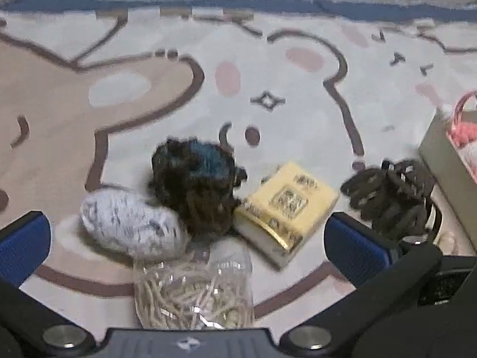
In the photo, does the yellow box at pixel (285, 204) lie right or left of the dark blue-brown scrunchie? right
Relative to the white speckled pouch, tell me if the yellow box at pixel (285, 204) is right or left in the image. right
